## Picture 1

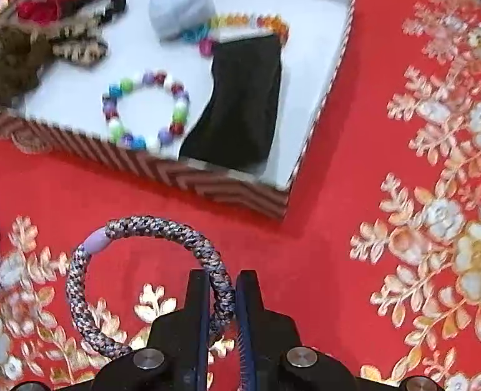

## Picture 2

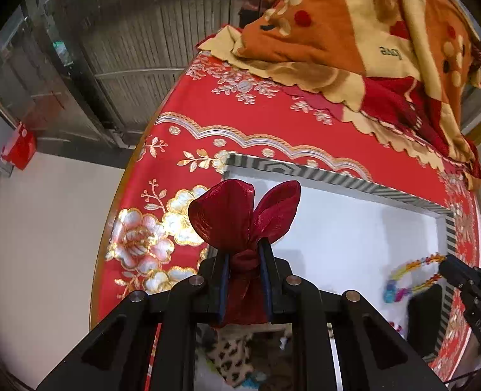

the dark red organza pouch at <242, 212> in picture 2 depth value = 11.0 centimetres.
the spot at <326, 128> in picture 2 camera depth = 22.1 centimetres.
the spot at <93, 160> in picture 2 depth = 105.4 centimetres.
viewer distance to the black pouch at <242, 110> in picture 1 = 21.0 centimetres.
